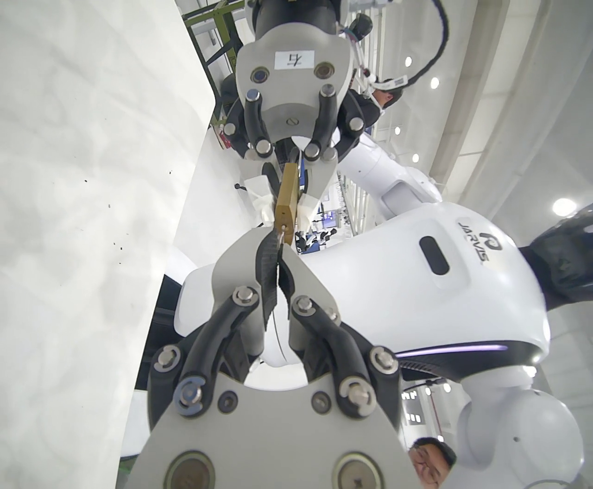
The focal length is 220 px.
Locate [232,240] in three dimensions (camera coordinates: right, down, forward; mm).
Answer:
(-474, -59, 2167)

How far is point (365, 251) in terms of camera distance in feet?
1.270

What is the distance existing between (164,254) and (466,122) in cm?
529.3

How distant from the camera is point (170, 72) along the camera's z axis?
0.403m

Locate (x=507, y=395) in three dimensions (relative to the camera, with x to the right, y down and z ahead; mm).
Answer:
(302, 198, 264)

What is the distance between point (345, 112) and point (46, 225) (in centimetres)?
26.0

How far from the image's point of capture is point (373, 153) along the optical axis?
464mm

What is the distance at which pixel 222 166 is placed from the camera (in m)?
2.170

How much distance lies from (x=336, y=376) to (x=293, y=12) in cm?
19.3

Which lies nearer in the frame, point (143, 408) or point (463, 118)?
point (143, 408)

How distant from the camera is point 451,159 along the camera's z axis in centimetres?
426.7

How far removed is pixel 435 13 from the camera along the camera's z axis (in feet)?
10.273

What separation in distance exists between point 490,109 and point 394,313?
507.8 cm

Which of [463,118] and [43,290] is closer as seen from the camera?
[43,290]

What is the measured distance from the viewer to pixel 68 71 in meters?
0.210

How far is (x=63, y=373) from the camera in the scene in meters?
0.178

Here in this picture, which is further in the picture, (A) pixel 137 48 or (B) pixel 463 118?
(B) pixel 463 118
